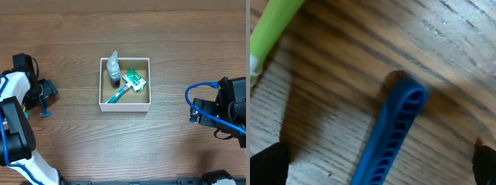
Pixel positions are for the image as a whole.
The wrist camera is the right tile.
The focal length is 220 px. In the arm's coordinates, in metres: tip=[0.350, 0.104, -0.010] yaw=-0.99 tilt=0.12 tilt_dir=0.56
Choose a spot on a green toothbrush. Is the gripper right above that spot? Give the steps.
Green toothbrush: pixel (251, 66)
Where the gripper would land: (379, 153)
Offset right in the image ≈ -0.045 m
Offset up in the image ≈ 0.039 m
Image right, in the arm's axes = (cos(yaw), sin(yaw)) = (cos(-0.99), sin(-0.99)) = (0.549, -0.836)
Image up, in the arm's axes = (-sin(yaw), cos(yaw)) = (0.836, 0.549)
Move = offset right * image right + offset up * image up = -0.045 * (0.549, -0.836) + 0.039 * (0.836, 0.549) = (0.008, 0.059) m
Goal = tip + move = (0.350, 0.104) + (0.008, 0.059) = (0.358, 0.163) m
Length of the move = sqrt(0.008^2 + 0.059^2) = 0.060 m
Lined up (within 0.02 m)? 0.060 >= 0.02, so no
